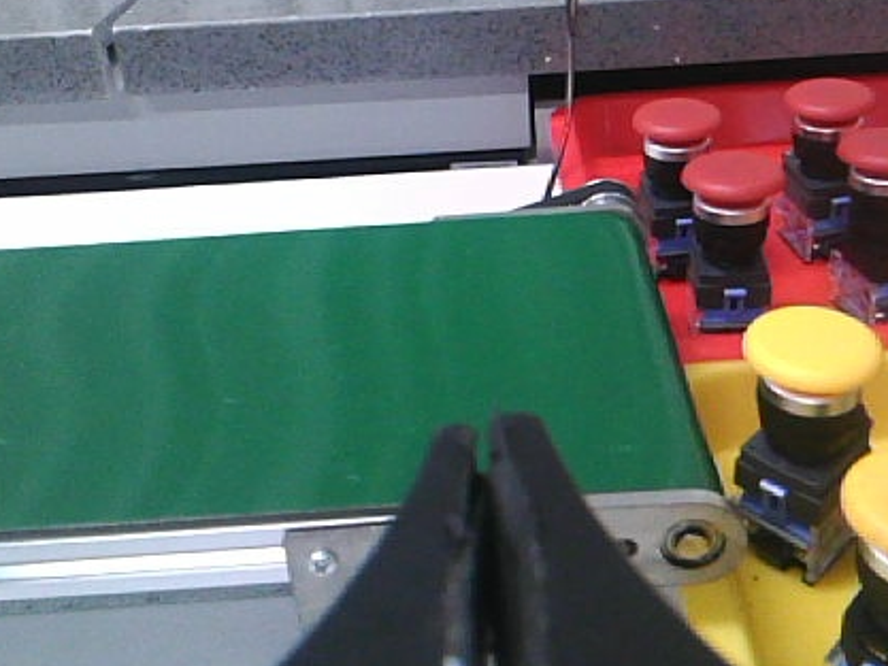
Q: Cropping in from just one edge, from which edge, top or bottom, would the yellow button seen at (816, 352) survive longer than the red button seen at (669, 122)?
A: top
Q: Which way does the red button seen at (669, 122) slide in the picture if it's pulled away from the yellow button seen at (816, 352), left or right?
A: left
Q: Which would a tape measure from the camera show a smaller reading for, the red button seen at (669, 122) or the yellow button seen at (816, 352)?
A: the yellow button
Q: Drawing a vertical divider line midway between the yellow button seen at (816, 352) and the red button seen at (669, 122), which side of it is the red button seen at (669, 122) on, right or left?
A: left
